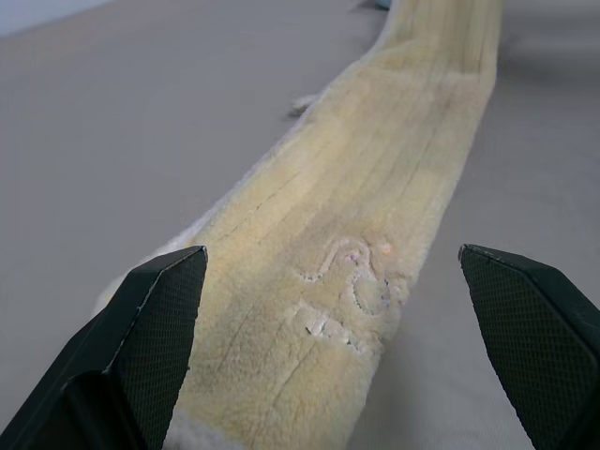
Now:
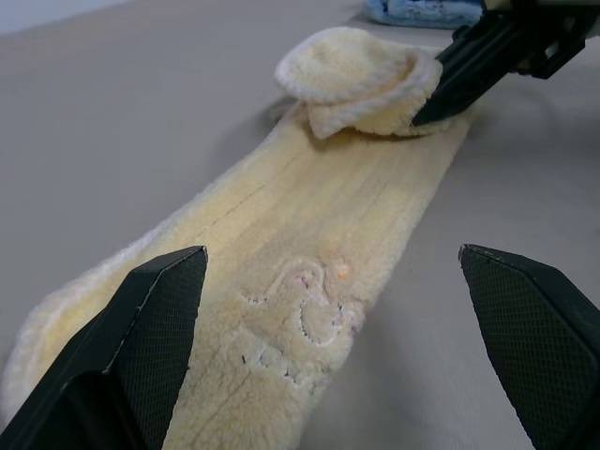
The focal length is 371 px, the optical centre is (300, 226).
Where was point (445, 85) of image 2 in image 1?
moved
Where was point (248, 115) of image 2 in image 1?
[273, 107]
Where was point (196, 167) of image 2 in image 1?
[230, 158]
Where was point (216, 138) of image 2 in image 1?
[244, 130]
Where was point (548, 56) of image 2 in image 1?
moved
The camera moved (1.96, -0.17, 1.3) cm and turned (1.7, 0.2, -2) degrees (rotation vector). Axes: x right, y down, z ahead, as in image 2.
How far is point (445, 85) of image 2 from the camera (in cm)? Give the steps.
Match in image 1: it moved, so can't triangulate
Depth ~ 19.3 cm
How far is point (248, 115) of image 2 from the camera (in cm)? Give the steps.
Match in image 1: (273, 107)
Lens distortion: small
Corrected for the turn = (273, 107) rotated by (-1.7, -0.2, 2) degrees = (276, 118)
Disparity in x = 276 - 248 = 28 px
Pixels from centre = 276 - 300 = -24 px
Depth = (focal length * move right - pixels from centre * move ahead) / disparity = (371 * 1.96 - (-24) * 1.3) / 28 = (727.16 - (-31.2)) / 28 = 758.36 / 28 = 27.1 cm
